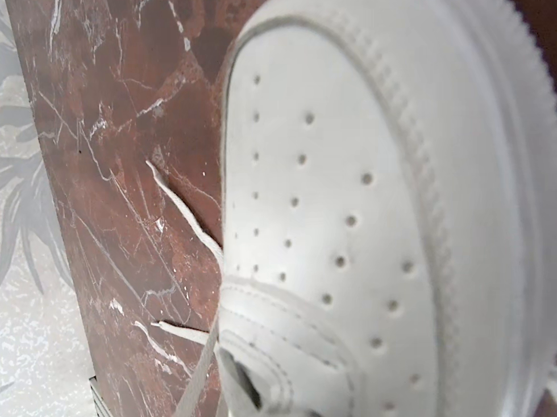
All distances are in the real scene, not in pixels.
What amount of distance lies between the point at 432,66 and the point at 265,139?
3.3 cm

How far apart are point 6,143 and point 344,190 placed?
0.642m

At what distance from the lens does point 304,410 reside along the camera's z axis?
77 millimetres

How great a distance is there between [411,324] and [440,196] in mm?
22

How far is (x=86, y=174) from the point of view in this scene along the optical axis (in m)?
0.381

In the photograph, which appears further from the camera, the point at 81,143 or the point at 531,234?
the point at 81,143

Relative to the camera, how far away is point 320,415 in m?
0.076

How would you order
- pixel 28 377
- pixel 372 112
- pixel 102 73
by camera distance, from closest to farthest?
pixel 372 112 < pixel 102 73 < pixel 28 377

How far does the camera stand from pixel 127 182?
0.985 feet

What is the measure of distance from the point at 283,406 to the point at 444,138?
2.26 inches

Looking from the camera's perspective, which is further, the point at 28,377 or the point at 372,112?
the point at 28,377

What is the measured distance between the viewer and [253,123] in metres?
0.092

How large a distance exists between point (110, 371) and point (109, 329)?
0.098m

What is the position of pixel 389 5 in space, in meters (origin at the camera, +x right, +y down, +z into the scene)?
(0.020, -0.036, 0.082)

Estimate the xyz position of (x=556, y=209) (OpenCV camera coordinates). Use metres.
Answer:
(0.056, 0.001, 0.095)

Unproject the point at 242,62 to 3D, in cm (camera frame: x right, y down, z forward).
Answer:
(-1.0, -3.3, 9.7)

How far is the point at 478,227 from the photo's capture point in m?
0.079

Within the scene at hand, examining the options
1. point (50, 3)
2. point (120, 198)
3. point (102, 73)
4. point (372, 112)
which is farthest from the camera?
point (50, 3)

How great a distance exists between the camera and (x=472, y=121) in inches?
3.15

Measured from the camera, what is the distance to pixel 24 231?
56.4 cm

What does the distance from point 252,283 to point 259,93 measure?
41 mm

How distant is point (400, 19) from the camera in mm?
81

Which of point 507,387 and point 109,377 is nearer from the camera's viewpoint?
point 507,387
